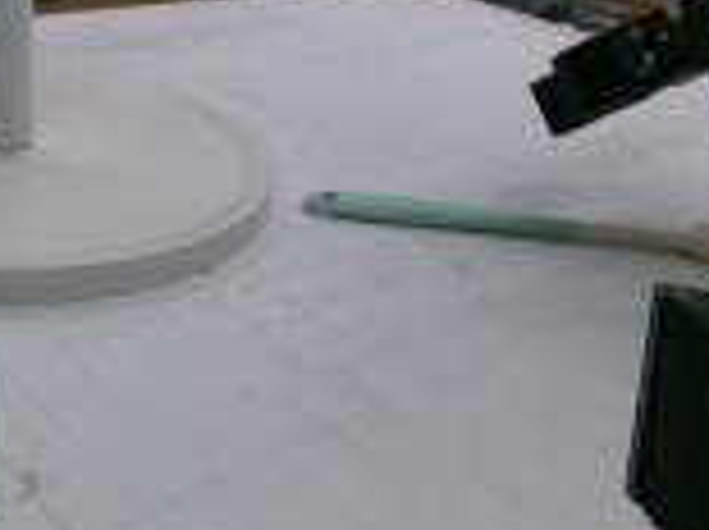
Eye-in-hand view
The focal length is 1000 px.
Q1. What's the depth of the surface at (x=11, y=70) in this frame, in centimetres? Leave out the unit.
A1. 35.4

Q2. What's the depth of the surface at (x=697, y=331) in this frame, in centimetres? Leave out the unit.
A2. 10.0

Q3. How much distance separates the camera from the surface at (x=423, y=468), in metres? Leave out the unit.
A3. 0.259

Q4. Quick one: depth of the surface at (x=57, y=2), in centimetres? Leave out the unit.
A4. 192.6

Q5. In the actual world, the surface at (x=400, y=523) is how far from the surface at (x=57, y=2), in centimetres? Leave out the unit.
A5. 188.4

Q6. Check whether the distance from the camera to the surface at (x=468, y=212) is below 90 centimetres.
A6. yes

